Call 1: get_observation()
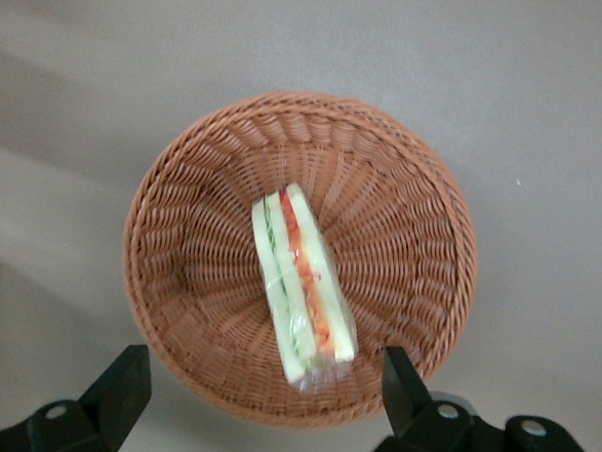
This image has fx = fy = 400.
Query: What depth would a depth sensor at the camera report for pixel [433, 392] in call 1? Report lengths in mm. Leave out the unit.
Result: 407
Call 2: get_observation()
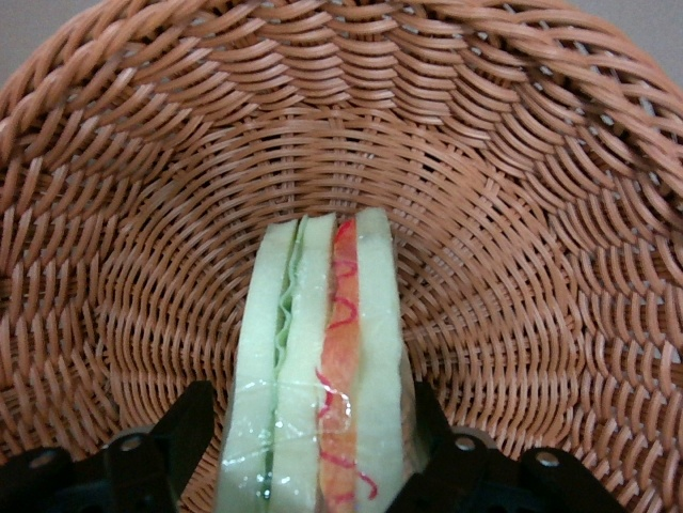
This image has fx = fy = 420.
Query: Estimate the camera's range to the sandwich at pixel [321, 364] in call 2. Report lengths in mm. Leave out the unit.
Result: 118
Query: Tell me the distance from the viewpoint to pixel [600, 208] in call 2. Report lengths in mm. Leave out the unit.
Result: 140
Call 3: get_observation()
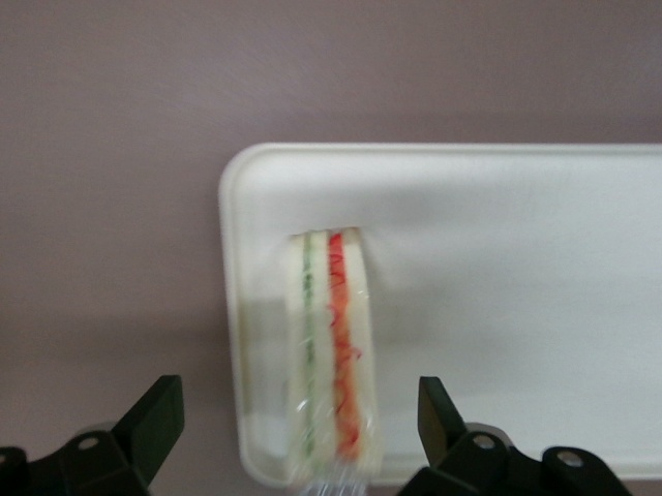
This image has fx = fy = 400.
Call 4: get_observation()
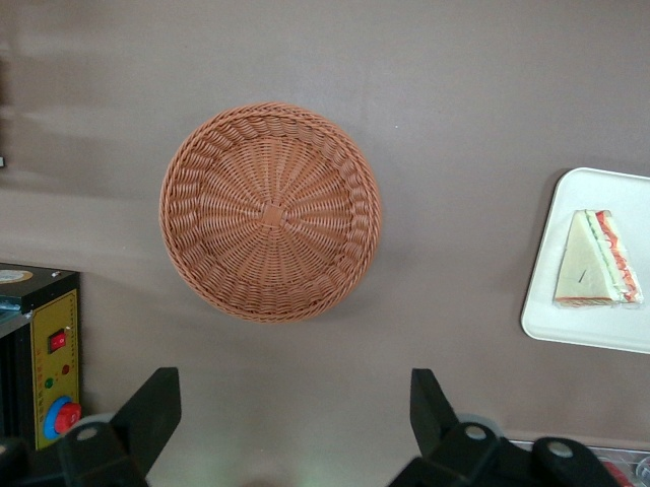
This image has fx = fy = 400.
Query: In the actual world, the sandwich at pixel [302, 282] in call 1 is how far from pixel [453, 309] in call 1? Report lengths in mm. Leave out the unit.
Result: 133
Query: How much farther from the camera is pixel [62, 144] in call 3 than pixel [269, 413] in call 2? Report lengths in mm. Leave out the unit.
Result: 147
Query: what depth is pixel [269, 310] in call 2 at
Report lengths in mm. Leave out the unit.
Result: 132
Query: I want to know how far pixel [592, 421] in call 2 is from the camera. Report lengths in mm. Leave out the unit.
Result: 172
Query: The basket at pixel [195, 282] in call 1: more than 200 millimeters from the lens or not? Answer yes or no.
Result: Yes.
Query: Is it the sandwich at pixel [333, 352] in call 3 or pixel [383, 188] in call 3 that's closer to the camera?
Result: sandwich at pixel [333, 352] in call 3
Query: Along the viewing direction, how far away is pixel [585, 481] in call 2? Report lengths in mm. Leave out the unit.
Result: 94
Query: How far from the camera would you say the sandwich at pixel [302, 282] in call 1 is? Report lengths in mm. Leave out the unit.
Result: 290
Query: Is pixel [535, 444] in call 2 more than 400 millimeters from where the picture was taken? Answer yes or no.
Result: No.
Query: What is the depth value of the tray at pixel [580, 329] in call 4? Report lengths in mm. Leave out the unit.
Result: 609
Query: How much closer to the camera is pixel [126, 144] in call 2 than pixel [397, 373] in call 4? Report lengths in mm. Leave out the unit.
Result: 472
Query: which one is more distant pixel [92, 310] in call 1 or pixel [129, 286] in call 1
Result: pixel [92, 310] in call 1
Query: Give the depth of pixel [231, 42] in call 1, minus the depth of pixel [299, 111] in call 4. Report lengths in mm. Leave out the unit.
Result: -151
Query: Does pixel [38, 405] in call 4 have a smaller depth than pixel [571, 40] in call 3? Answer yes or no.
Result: No.
